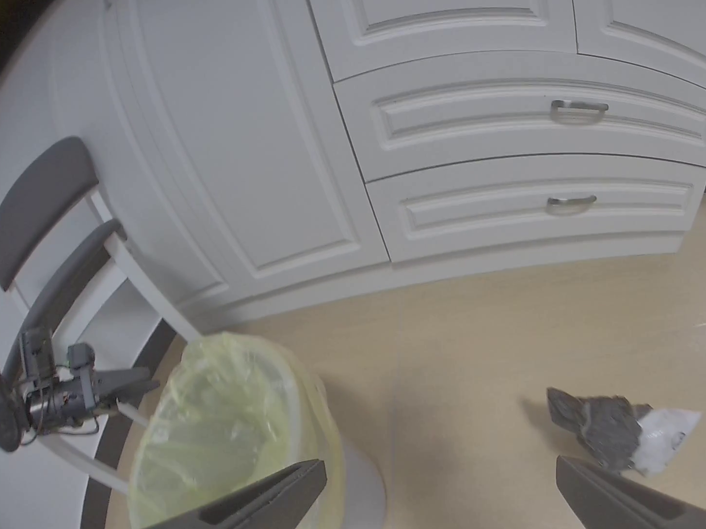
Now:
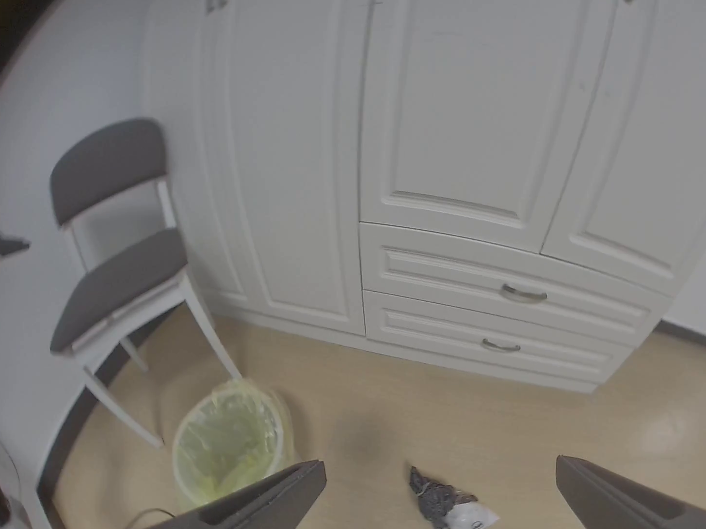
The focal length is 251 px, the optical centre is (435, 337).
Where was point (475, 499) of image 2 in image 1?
[648, 406]
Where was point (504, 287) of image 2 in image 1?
[555, 104]
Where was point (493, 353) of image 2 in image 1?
[563, 220]
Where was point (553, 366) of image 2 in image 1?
[636, 219]
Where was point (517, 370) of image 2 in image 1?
[596, 239]
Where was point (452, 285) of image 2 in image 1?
[486, 124]
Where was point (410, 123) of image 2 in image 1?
out of view
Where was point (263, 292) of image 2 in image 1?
[242, 263]
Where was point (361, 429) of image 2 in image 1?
[431, 378]
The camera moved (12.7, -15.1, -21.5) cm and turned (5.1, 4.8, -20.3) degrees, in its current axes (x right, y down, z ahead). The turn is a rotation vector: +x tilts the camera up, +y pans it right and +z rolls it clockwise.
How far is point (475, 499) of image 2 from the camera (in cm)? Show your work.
Match in image 1: (648, 406)
Lens distortion: too large to triangulate
Estimated depth ≈ 50.1 cm
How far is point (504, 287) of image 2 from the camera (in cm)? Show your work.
Match in image 1: (555, 104)
Lens distortion: too large to triangulate
Estimated depth ≈ 55.9 cm
